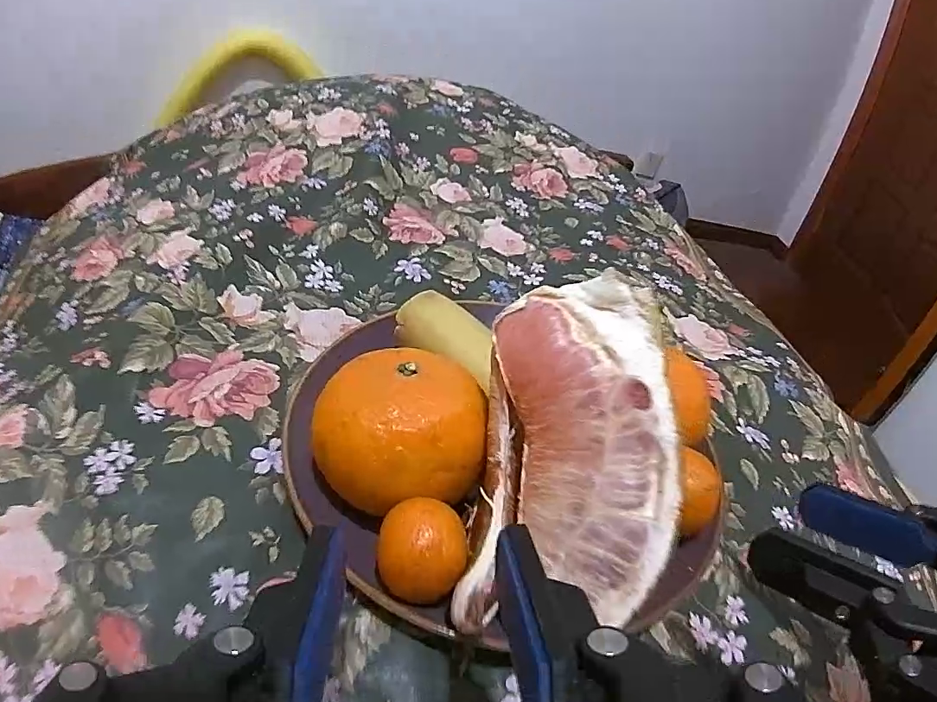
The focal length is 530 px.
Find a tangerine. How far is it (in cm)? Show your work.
Pixel: (400, 420)
Edge pixels: (311, 432), (486, 432)
Span in pixels = 486 − 311 = 175 px
Actual span ≈ 6.0 cm
Depth = focal length × actual span / span in pixels = 530 × 6.0 / 175 = 18.2 cm
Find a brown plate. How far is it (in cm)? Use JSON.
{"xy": [318, 506], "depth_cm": 19.2}
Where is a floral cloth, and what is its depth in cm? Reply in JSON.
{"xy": [73, 490], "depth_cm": 17.2}
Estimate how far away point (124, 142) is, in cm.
110.7
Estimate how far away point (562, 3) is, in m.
1.087
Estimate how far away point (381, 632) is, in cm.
17.1
